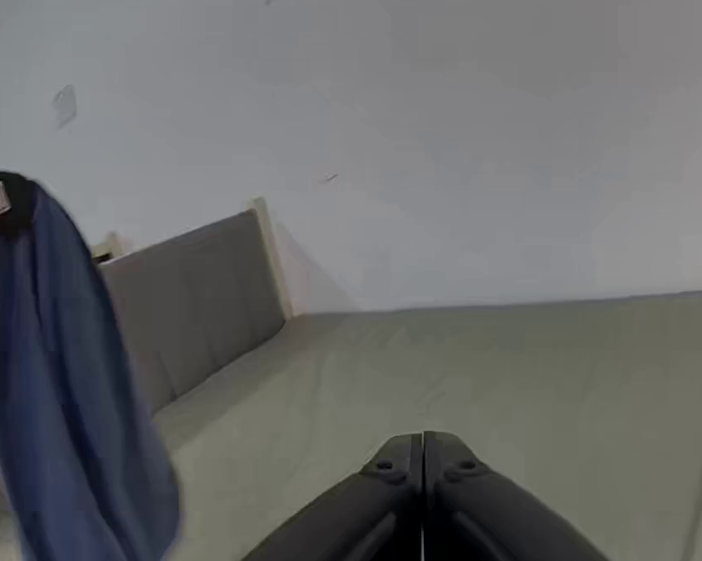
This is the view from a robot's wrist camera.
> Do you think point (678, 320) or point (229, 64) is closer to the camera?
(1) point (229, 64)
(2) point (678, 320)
2
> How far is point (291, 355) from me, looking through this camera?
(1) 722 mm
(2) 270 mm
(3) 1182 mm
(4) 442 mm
3
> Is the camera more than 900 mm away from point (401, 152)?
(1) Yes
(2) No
1
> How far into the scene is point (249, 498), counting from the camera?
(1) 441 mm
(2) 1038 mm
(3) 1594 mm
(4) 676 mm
4
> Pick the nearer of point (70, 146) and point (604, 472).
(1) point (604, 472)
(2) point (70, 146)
1
